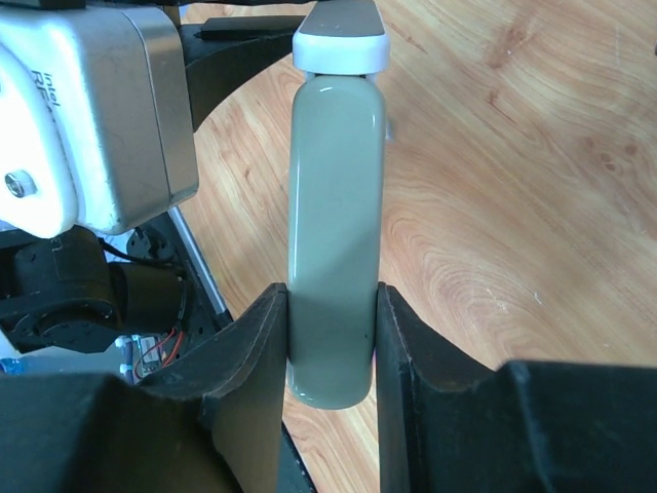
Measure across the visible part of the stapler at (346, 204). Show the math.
True size ≈ 2.7 cm
Edge pixels: (289, 203), (381, 205)
Size in the image = √((381 - 289)² + (205 - 203)²) = 92 px
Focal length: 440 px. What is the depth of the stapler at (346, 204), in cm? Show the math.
Depth = focal length · true size / size in the image = 440 · 2.7 / 92 = 12.9 cm
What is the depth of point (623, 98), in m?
0.217
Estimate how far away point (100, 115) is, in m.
0.075
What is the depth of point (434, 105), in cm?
27.9
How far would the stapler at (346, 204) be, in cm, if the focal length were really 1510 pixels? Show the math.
Depth = focal length · true size / size in the image = 1510 · 2.7 / 92 = 44.3 cm
